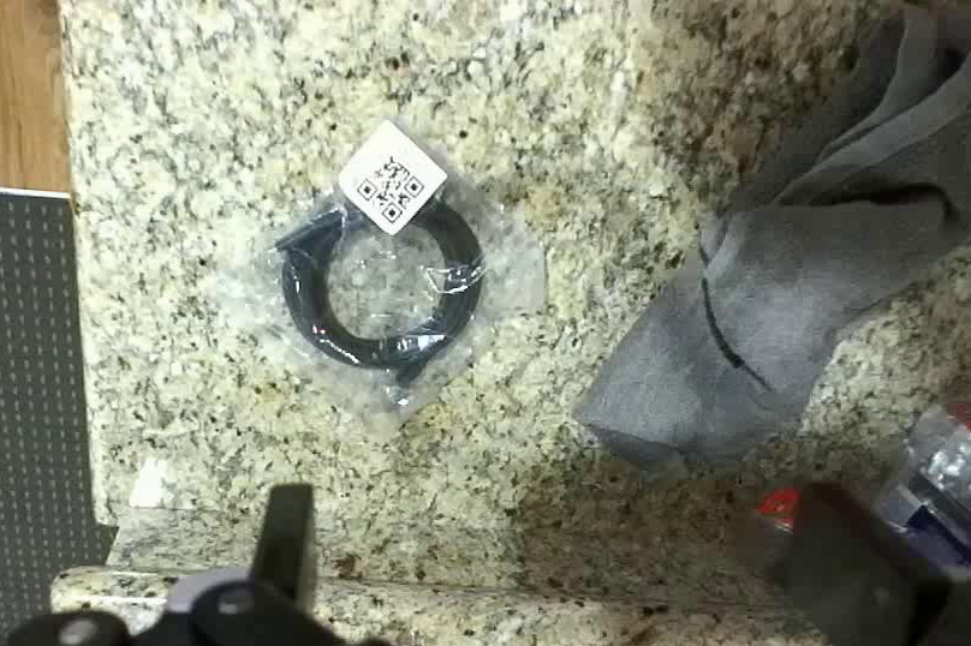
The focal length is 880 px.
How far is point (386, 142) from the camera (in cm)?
53.3
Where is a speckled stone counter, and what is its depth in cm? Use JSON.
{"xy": [186, 107], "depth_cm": 54.2}
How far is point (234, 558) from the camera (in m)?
0.641
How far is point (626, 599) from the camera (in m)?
0.641
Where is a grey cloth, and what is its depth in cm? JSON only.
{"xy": [774, 288], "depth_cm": 53.3}
